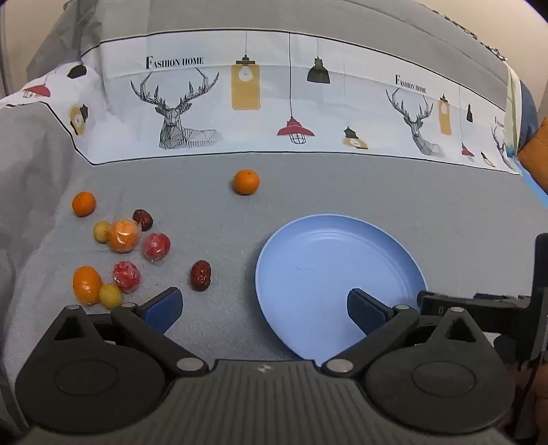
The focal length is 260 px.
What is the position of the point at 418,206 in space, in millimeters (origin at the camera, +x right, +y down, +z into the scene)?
(275, -41, 403)

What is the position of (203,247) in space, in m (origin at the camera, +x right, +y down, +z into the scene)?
(-0.075, 0.022, 0.299)

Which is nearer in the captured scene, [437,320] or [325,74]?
[437,320]

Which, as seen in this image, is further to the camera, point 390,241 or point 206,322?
point 390,241

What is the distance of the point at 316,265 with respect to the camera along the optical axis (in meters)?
0.291

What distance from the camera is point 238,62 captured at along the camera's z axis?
467mm

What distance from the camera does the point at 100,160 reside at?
395 mm

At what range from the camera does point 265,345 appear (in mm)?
224

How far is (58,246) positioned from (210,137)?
1.117 feet

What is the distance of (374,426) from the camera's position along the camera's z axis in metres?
0.038

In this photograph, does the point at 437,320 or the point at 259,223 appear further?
the point at 259,223

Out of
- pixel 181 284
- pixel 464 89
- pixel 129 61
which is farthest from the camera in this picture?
pixel 464 89

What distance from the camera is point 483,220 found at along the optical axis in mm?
404

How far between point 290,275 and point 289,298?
0.029 m

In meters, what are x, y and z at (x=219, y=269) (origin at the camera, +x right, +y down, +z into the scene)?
(-0.053, 0.045, 0.280)

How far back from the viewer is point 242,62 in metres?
0.469

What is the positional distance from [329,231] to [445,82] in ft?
2.376

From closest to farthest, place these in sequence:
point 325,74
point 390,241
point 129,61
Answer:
point 390,241, point 129,61, point 325,74

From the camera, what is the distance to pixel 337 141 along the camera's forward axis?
517 mm

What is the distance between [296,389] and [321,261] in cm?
25.0

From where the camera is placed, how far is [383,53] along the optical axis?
1.650 feet

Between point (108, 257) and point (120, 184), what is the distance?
0.484 feet

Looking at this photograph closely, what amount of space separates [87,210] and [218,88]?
0.360 m
